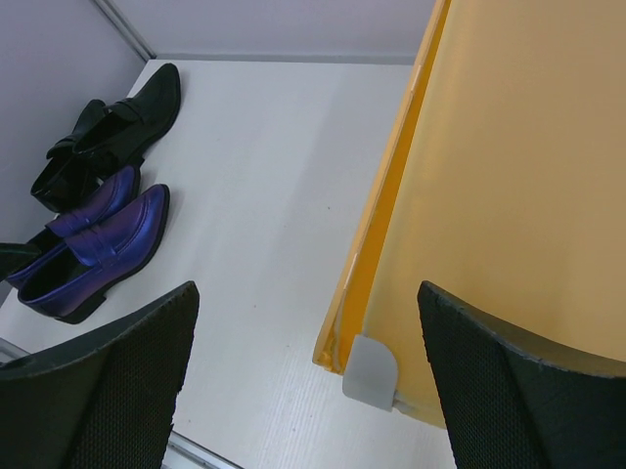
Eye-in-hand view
the surface at (86, 191) distance to camera (inches): 30.5
the surface at (413, 142) range from camera (inches): 8.0
more remote of the surface at (501, 290) and the surface at (182, 452): surface at (182, 452)
range to the surface at (203, 394) (inches): 22.0
the surface at (350, 22) observed depth (inches): 26.6
measured distance the surface at (501, 290) to the surface at (182, 452) (inches): 21.1
straight-line distance the surface at (86, 191) to the surface at (90, 240) (inches): 7.5
